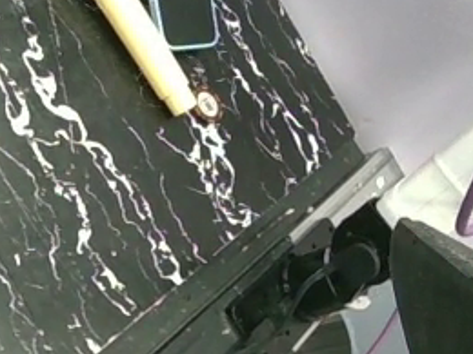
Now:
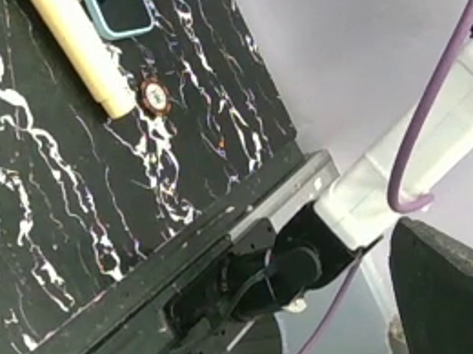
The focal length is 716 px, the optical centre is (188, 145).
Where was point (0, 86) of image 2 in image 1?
[53, 102]
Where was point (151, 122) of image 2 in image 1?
[204, 129]
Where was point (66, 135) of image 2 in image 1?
[119, 146]
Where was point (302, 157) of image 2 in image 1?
[363, 156]
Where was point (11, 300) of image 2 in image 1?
[74, 306]
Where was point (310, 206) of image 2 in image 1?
[371, 204]
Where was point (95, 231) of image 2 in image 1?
[153, 237]
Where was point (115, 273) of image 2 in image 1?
[175, 277]
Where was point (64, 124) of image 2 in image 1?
[117, 135]
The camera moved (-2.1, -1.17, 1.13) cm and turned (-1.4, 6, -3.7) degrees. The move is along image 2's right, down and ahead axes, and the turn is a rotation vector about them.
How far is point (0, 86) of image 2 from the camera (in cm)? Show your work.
Match in image 1: (53, 102)
Lens distortion: small
Without the rotation = (53, 102) rotated by (1.4, -6, 3.7) degrees = (-23, 72)
Parallax in x = -23 - 0 = -23 px
Pixels from centre = -23 - 188 = -211 px
Depth = (focal length · move right - pixels from centre · move ahead) / parallax = (716 · (-2.1) - (-211) · 1.13) / (-23) = (-1503.6 - (-238.43)) / (-23) = -1265.17 / (-23) = 55.0 cm
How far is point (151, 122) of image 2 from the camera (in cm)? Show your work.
Match in image 1: (204, 129)
Lens distortion: small
Without the rotation = (204, 129) rotated by (1.4, -6, 3.7) degrees = (130, 110)
Parallax in x = 130 - 151 = -21 px
Pixels from centre = 130 - 188 = -58 px
Depth = (focal length · move right - pixels from centre · move ahead) / parallax = (716 · (-2.1) - (-58) · 1.13) / (-21) = (-1503.6 - (-65.54)) / (-21) = -1438.06 / (-21) = 68.5 cm
